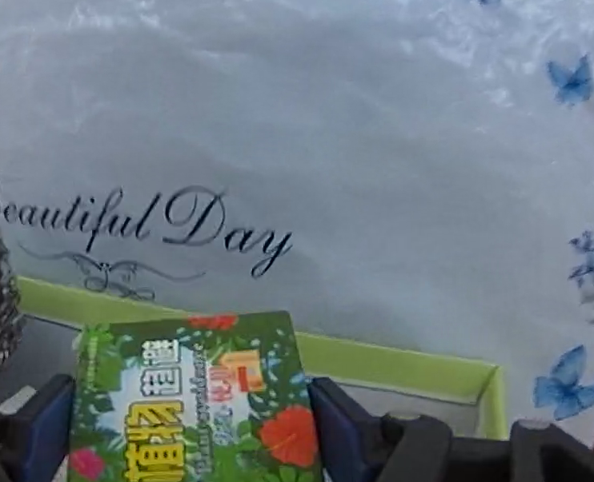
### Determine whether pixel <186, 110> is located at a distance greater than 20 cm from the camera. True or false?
true

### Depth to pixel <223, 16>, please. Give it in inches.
8.7

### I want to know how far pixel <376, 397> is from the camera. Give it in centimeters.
25.0

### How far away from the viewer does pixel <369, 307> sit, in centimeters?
24.8

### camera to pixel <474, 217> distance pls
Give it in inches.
8.9

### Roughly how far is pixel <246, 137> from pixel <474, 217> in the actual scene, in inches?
3.8

